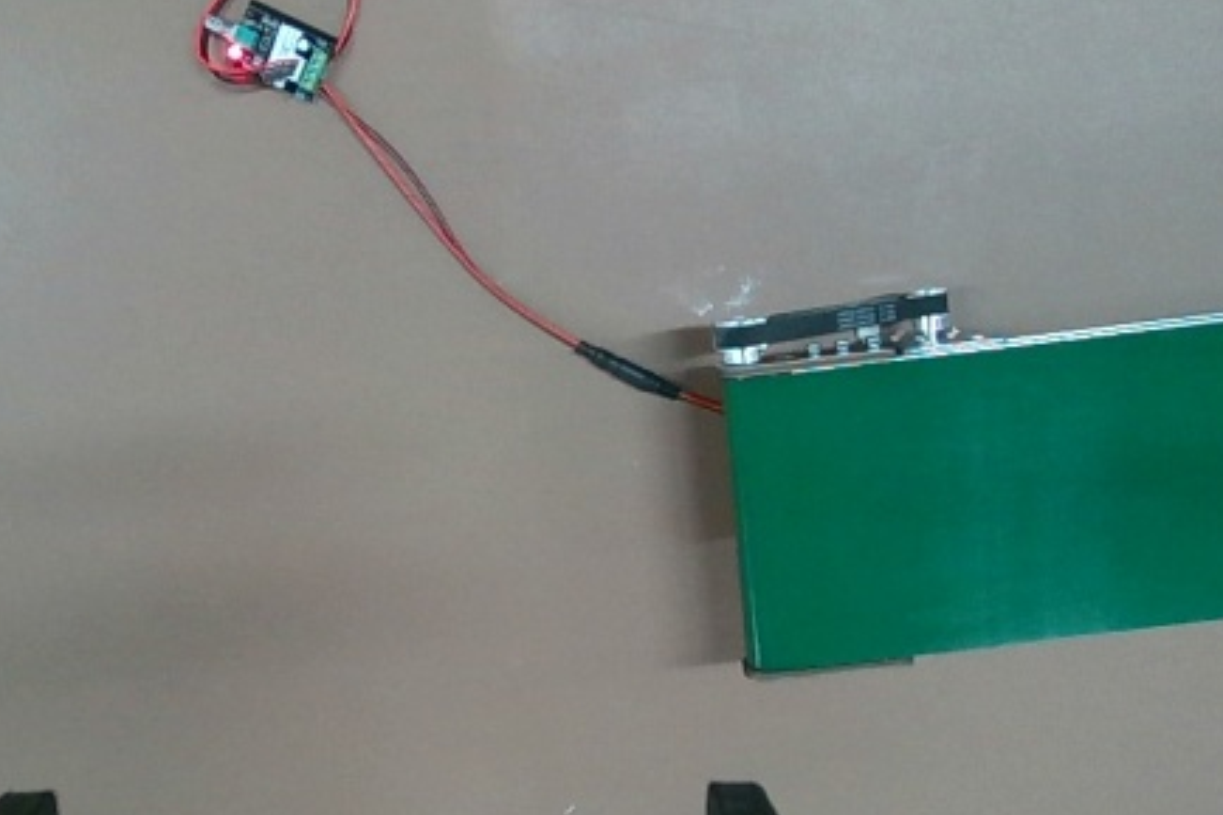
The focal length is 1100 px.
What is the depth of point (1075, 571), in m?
0.526
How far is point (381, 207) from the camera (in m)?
0.576
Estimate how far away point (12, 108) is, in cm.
57.1
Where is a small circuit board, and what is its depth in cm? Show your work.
Position in the image: (271, 40)
Edge pixels: (228, 25), (324, 73)
Apparent size = √((324 − 228)² + (73 − 25)²) = 107 px
True size ≈ 5.4 cm
Depth = focal length × true size ÷ apparent size = 1100 × 5.4 ÷ 107 = 55.5 cm
